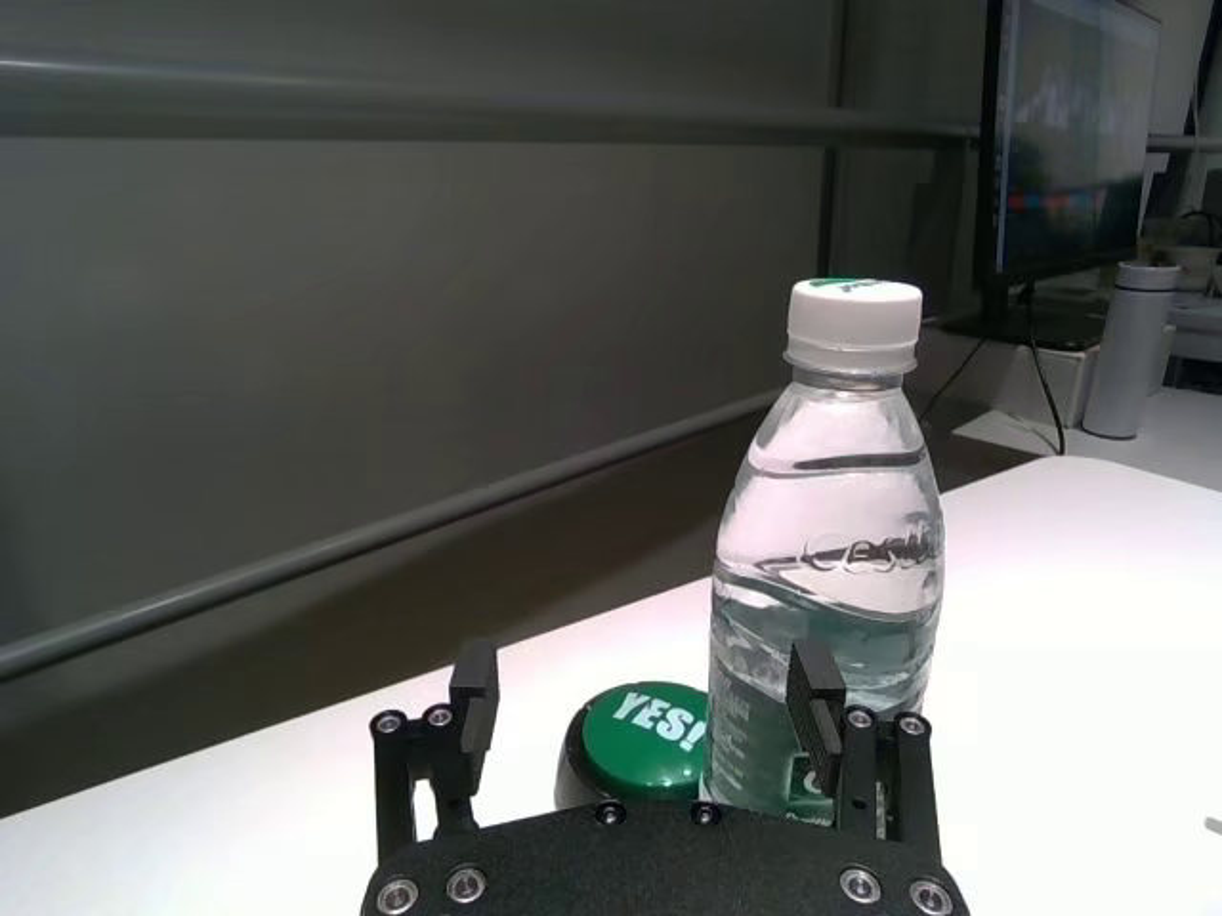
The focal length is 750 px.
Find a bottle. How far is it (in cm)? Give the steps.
Location: (829, 539)
Edge pixels: (719, 537), (941, 562)
Size in the image = √((941 − 719)² + (562 − 537)²) = 223 px
Actual size ≈ 5.5 cm
Depth = focal length × actual size / size in the image = 750 × 5.5 / 223 = 18.5 cm
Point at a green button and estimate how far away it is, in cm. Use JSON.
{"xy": [642, 729], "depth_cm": 29.4}
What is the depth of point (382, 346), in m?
0.76
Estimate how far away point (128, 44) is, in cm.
55.0
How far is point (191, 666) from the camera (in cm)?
73.6
